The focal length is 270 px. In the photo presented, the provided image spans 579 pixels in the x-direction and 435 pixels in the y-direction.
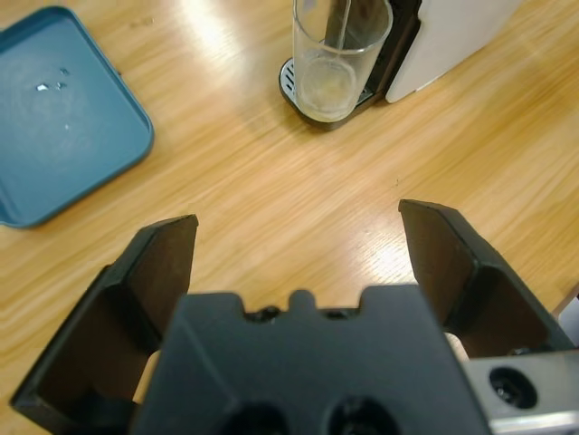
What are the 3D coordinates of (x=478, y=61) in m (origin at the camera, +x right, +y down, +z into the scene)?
(0.225, -0.213, 0.325)

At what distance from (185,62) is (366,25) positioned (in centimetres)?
19.9

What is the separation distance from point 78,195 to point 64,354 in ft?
0.836

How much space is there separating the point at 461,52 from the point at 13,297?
51.7 centimetres

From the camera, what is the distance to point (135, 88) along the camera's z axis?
0.289m

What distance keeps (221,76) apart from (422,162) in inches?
9.50

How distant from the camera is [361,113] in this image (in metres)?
0.300

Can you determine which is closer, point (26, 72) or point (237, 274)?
point (237, 274)

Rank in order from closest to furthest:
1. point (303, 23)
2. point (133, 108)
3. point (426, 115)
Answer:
1. point (303, 23)
2. point (133, 108)
3. point (426, 115)

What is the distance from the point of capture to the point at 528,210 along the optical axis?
0.287 meters

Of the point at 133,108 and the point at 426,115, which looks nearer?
the point at 133,108

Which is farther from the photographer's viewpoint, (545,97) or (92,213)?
(545,97)

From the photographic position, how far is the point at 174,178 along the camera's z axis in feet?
0.887

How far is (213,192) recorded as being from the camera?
0.270 m

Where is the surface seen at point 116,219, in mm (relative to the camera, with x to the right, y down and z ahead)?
(-173, -15, 258)

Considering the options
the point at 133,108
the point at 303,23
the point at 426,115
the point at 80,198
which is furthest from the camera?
the point at 426,115

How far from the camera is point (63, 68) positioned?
286 mm

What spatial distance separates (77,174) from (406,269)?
33.8 centimetres

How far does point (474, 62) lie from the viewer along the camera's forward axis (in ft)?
1.065

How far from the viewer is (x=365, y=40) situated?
0.237 meters

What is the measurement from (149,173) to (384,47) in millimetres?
249

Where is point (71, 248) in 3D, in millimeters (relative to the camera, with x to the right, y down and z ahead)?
(-210, 13, 250)

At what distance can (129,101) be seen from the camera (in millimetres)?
281
